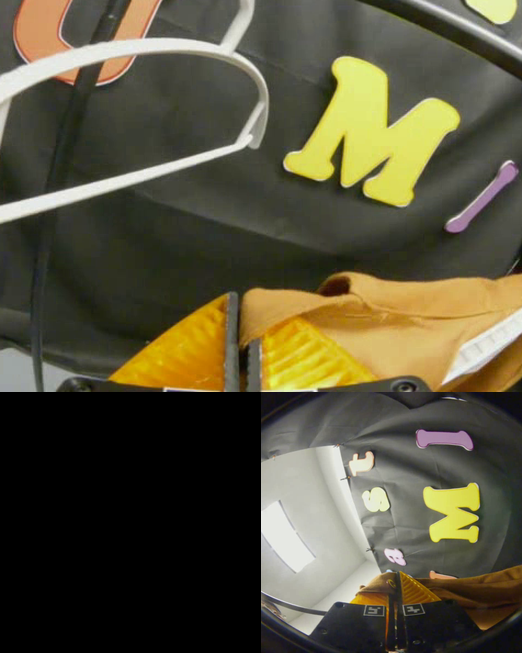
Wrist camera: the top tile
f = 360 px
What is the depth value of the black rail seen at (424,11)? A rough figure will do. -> I'd say 15 cm.
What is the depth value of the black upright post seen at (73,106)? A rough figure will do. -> Around 24 cm.
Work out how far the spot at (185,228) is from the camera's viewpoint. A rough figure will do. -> It's roughly 70 cm from the lens.
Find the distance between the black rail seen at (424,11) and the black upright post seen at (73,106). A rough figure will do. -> It's about 26 cm.
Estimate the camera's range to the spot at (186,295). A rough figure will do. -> 80 cm or so.
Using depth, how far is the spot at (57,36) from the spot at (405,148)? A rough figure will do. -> Straight line: 73 cm.
